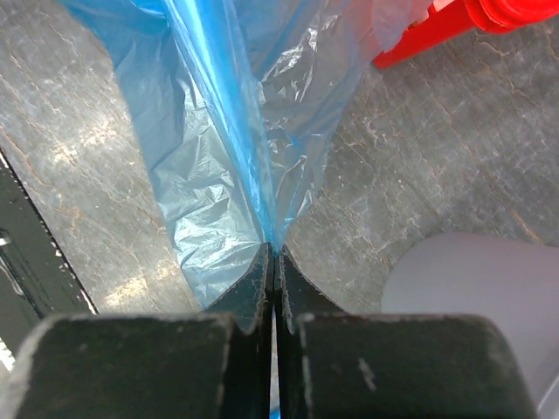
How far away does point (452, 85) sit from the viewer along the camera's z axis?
0.422m

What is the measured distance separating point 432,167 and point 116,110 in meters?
0.391

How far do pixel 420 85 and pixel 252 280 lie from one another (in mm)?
406

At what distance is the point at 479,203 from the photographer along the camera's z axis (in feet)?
1.455

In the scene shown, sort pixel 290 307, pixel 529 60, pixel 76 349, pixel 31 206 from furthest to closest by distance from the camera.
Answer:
1. pixel 529 60
2. pixel 31 206
3. pixel 290 307
4. pixel 76 349

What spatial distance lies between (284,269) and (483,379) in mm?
83

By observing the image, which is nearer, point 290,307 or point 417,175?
point 290,307

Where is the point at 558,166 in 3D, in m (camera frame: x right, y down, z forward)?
(0.369, -0.059, 0.446)

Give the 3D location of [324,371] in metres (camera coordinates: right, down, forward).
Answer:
(0.004, 0.015, 0.031)

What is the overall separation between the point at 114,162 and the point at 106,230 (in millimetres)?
81

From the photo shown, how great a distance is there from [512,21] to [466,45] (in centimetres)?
27.8

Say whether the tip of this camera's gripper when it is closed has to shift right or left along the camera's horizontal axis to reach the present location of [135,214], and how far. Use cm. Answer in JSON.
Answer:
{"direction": "left", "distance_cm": 16.9}

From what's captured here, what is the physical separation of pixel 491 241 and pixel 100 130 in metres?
0.459

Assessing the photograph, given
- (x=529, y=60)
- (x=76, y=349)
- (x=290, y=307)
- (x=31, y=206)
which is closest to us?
(x=76, y=349)

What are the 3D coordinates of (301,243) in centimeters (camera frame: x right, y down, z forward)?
(3.0, 4.1, 43.1)

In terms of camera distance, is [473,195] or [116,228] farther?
[473,195]

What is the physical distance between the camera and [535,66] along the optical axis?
428 mm

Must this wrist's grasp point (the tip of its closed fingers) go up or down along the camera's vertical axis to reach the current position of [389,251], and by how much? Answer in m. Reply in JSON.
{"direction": "down", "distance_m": 0.035}

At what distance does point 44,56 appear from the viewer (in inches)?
15.03

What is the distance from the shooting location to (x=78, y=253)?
411 millimetres

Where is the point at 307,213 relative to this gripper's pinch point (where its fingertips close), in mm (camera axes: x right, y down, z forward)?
(38, -14, 277)

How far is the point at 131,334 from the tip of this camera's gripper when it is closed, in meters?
0.117

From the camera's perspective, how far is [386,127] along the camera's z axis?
16.60 inches

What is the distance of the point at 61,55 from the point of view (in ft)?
1.256

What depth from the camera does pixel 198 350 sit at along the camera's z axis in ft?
0.104

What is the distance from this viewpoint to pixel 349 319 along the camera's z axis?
0.034 metres

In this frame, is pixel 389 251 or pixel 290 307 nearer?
pixel 290 307
